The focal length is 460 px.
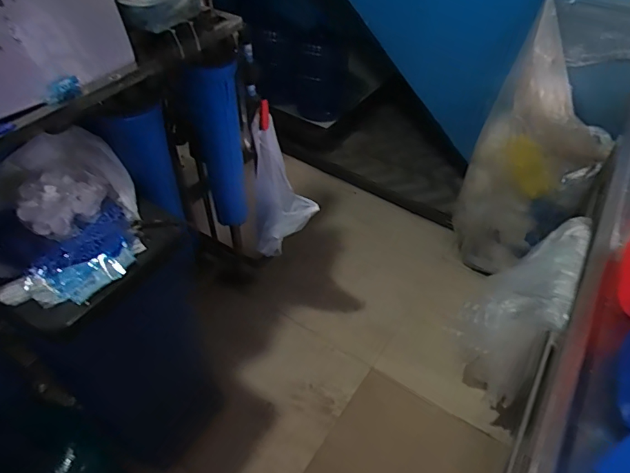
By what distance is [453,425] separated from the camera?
151.7 centimetres

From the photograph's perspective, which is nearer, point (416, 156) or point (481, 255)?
point (481, 255)

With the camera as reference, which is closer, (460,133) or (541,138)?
(541,138)

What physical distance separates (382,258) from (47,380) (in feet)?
4.469

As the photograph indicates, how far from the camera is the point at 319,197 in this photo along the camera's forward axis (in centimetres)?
217.4

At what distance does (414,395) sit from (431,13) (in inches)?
53.84

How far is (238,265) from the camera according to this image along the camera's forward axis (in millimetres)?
1786

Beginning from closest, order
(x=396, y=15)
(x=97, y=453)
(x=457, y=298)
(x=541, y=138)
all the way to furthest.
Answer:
(x=97, y=453)
(x=541, y=138)
(x=457, y=298)
(x=396, y=15)

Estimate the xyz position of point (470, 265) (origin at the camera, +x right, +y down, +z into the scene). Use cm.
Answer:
(62.2, 11.7, 183.0)

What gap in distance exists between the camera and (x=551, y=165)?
4.555ft

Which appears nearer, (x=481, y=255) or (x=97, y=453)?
(x=97, y=453)

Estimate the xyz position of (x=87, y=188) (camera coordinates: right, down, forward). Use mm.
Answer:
(-453, -96, 913)

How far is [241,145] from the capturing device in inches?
50.28

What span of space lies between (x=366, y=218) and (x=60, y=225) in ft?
4.955

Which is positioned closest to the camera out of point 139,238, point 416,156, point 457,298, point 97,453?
point 139,238

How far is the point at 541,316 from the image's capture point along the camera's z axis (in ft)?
3.447

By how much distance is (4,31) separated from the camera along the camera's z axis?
71.3 centimetres

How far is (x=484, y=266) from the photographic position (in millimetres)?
1776

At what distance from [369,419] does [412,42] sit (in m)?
1.399

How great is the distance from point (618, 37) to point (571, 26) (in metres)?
0.130

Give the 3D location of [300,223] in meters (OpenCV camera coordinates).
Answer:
(-0.042, -0.037, 1.338)

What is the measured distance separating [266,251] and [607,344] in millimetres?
1034

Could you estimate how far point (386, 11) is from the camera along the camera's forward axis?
5.660 feet
